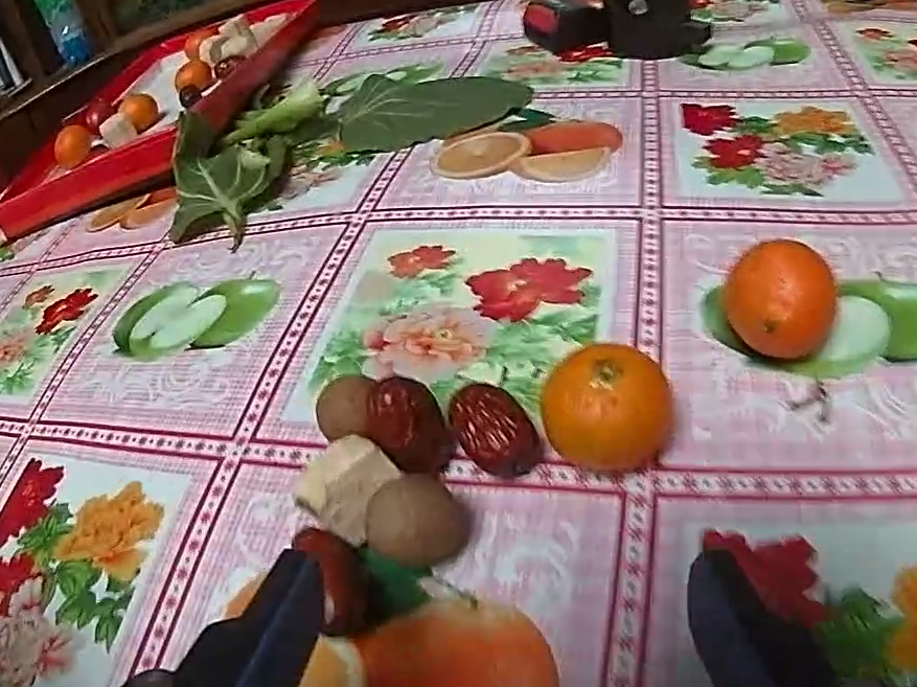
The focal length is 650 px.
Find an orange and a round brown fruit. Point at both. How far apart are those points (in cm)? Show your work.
Orange: at (605, 403), depth ~ 15.0 cm
Round brown fruit: at (414, 521), depth ~ 14.3 cm
Gap across the image ~ 5.2 cm
Depth gap = 15.0 - 14.3 = 0.7 cm
Total distance = sqrt(gap across the image**2 + depth gap**2) = sqrt(5.2**2 + 0.7**2) = 5.2 cm
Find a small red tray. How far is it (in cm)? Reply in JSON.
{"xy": [42, 196], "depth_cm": 34.4}
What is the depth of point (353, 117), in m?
0.341
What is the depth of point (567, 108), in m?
0.315
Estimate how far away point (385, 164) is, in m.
0.299
